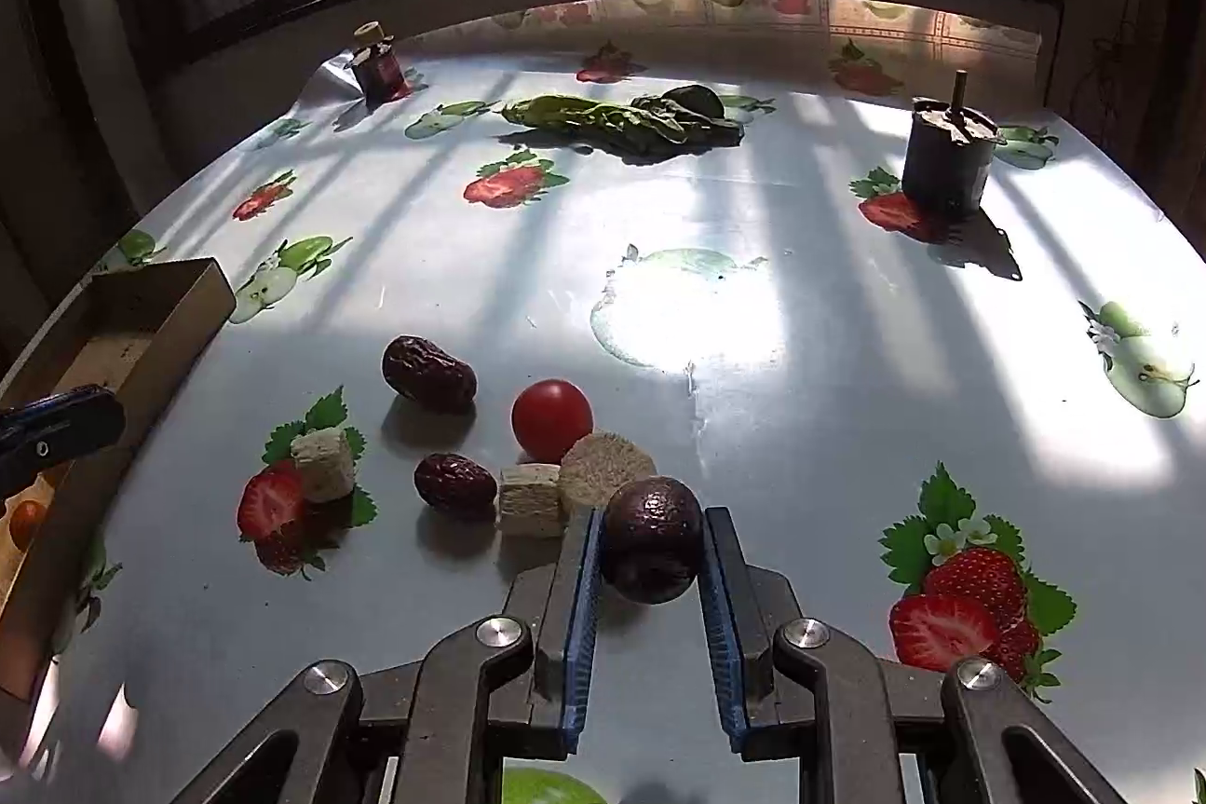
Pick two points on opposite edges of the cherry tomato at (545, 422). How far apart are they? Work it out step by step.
Physical size ≈ 3.0 cm
Endpoints: (519, 446), (580, 390)
Size in pixels = √((580 − 519)² + (446 − 390)²) = 83 px
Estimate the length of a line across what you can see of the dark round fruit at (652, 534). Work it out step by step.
Physical size ≈ 2.6 cm
Endpoints: (652, 476), (652, 605)
Size in pixels = 605 − 476 = 129 px
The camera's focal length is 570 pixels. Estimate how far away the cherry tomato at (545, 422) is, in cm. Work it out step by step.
Distance from the camera = focal length × physical size ÷ size in pixels = 570 × 3.0 ÷ 83 = 20.6 cm
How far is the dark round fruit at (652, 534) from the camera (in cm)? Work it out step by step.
Distance from the camera = focal length × physical size ÷ size in pixels = 570 × 2.6 ÷ 129 = 11.5 cm
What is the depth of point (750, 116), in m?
0.430
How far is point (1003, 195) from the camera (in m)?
0.338
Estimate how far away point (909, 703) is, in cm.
6.3
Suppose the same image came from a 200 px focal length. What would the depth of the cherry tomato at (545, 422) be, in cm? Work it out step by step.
Distance from the camera = focal length × physical size ÷ size in pixels = 200 × 3.0 ÷ 83 = 7.2 cm
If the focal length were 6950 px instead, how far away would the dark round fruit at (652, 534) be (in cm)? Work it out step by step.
Distance from the camera = focal length × physical size ÷ size in pixels = 6950 × 2.6 ÷ 129 = 140.1 cm
